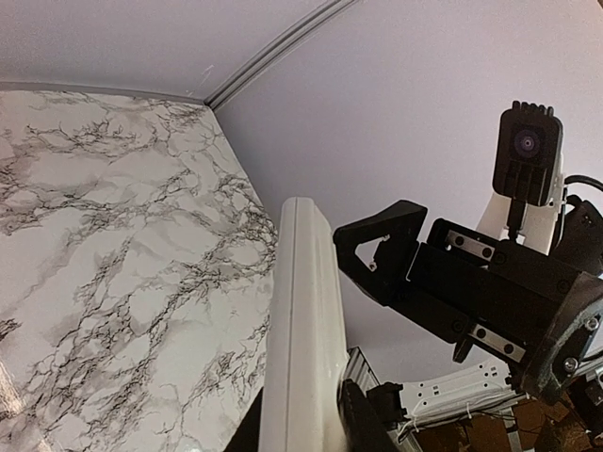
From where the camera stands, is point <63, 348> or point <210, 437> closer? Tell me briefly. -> Point <63, 348> is closer to the camera.
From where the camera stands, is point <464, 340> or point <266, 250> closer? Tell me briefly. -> Point <464, 340> is closer to the camera.
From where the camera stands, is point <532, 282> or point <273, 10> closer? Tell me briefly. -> Point <532, 282> is closer to the camera.
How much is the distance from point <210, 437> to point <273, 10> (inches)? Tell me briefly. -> About 29.4 inches, straight-line.
